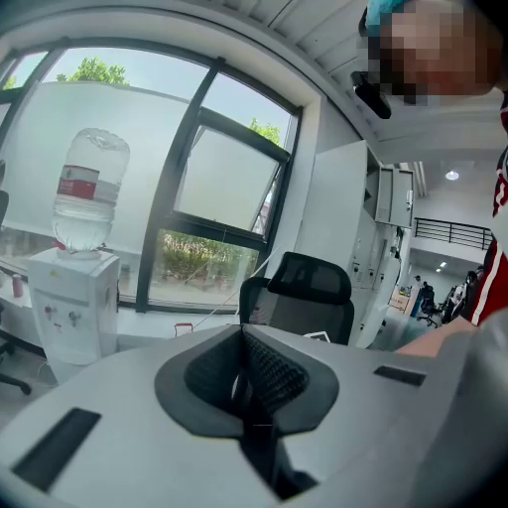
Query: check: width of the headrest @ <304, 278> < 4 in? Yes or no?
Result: No
